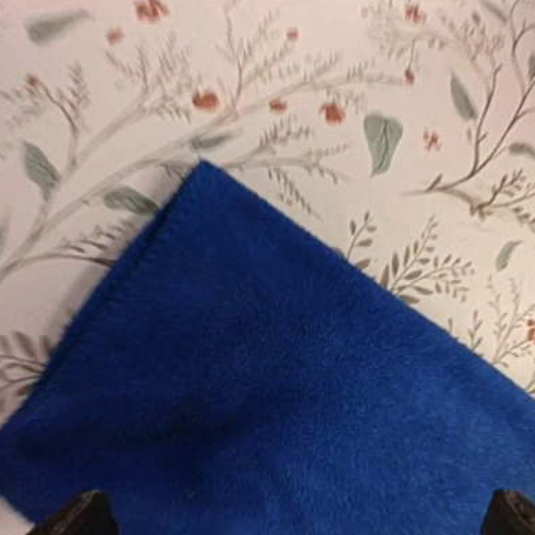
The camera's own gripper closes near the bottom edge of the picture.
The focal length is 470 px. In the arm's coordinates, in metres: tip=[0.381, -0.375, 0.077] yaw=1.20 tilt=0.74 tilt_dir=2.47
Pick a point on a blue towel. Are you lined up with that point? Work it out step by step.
Blue towel: at (299, 450)
Where the gripper would land if it went straight down: (254, 480)
Gap right in the picture ≈ 0.017 m
Gap up in the picture ≈ 0.010 m
Picture right, in the arm's axes = (cos(yaw), sin(yaw)) = (cos(1.20), sin(1.20)) = (0.362, 0.932)
Picture up, in the arm's axes = (-sin(yaw), cos(yaw)) = (-0.932, 0.362)
Move = gap right · picture right + gap up · picture up = 0.017 · (0.362, 0.932) + 0.010 · (-0.932, 0.362) = (-0.003, 0.019) m
Target = tip + move = (0.381, -0.375) + (-0.003, 0.019) = (0.378, -0.356) m
Distance to move = √((-0.003)² + 0.019²) = 0.019 m
Lined up (within 0.02 m)? 0.019 < 0.02, so yes
